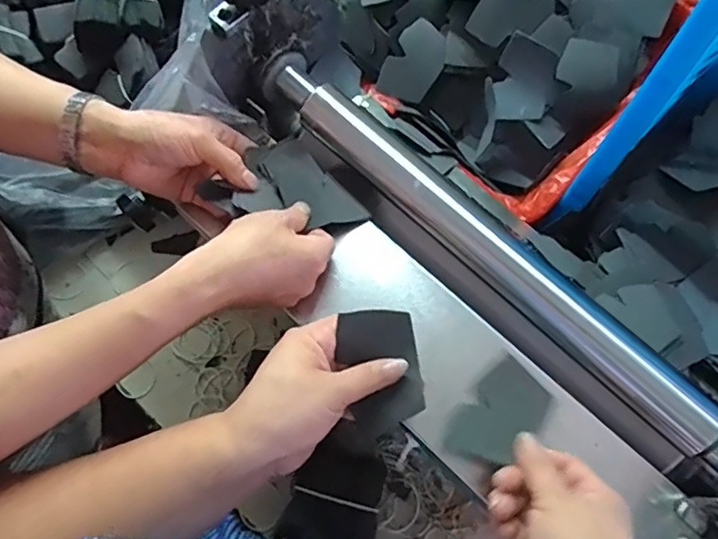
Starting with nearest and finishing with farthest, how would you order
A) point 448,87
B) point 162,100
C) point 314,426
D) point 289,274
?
point 314,426, point 289,274, point 162,100, point 448,87

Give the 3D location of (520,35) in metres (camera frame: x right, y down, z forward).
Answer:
(0.156, -0.226, 0.547)

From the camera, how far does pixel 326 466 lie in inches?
22.47

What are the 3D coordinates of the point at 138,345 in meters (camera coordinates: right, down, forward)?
(-0.134, 0.046, 0.343)

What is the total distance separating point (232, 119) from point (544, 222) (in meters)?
0.307

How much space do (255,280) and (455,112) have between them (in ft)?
1.152

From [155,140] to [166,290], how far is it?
0.119m

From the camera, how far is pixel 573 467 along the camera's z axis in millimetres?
362

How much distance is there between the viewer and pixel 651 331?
1.479 feet

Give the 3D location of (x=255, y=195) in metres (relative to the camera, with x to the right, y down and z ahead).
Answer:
(-0.081, -0.058, 0.439)

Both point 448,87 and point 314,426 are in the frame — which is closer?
point 314,426

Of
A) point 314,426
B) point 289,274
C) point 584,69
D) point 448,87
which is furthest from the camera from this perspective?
point 448,87

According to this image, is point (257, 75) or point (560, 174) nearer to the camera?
point (257, 75)

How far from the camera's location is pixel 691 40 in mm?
405

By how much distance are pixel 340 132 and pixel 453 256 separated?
147mm

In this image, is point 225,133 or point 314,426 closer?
point 314,426

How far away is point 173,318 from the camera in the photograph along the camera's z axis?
34.9cm

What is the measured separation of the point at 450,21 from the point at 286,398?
1.426 ft

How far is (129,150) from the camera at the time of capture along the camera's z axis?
0.402m

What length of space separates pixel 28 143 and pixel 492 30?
1.382 feet

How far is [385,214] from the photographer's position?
502 mm

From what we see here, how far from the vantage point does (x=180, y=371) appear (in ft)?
1.979

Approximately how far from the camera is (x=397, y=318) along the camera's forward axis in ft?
1.215
